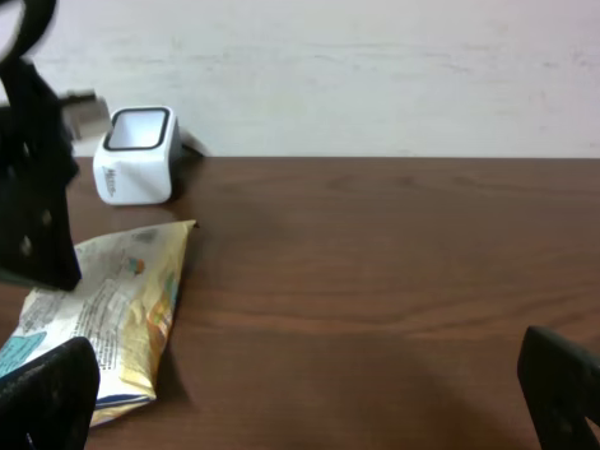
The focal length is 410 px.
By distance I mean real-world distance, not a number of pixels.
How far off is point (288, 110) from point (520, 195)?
1.020 feet

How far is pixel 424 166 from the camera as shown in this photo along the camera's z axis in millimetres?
563

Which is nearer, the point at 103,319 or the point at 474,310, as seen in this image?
the point at 103,319

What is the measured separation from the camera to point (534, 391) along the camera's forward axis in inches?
3.52

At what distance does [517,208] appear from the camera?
46.0cm

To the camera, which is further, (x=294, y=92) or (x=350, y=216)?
(x=294, y=92)

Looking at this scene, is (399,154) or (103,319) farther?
(399,154)

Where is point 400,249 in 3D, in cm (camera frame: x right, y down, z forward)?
(9.8, 2.4, 40.4)

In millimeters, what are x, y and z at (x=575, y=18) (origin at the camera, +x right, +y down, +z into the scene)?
(321, -241, 474)

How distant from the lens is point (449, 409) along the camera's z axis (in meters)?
0.26

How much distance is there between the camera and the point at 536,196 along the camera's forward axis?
1.577ft

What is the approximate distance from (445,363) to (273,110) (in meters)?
0.40

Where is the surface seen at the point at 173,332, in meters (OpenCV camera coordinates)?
(-0.098, 0.083, 0.323)

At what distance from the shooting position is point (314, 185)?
525 mm

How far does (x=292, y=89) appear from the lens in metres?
0.55

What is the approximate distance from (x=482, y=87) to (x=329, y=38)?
20.5 centimetres

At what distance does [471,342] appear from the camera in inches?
11.92

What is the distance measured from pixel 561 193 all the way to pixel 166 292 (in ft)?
1.50

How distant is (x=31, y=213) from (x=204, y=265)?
185 millimetres

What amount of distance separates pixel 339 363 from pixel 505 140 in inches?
16.82

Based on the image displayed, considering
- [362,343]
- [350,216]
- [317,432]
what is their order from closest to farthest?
[317,432]
[362,343]
[350,216]

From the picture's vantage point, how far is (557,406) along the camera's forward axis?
8.3 cm

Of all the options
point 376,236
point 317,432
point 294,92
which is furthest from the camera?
point 294,92
